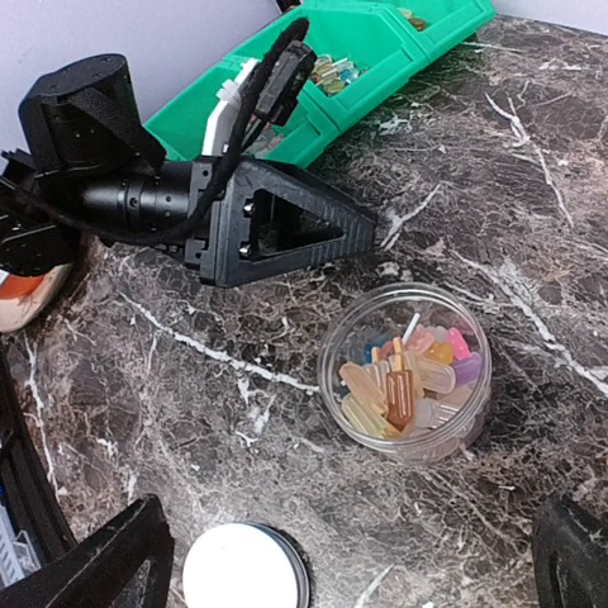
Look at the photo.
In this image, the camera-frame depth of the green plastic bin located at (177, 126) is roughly 411 millimetres.
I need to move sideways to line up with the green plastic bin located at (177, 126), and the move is 185 millimetres left.
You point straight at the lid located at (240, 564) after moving 67 millimetres left and 149 millimetres down.
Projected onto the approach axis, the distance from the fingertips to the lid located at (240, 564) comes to 72 millimetres.
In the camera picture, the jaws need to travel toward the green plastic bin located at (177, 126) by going up.
